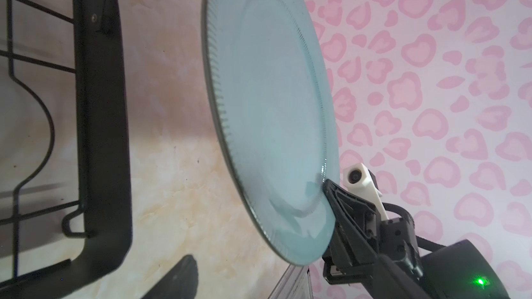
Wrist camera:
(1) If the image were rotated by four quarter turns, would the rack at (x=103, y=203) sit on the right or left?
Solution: Left.
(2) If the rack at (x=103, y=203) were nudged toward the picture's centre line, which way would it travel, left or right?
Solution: Right.
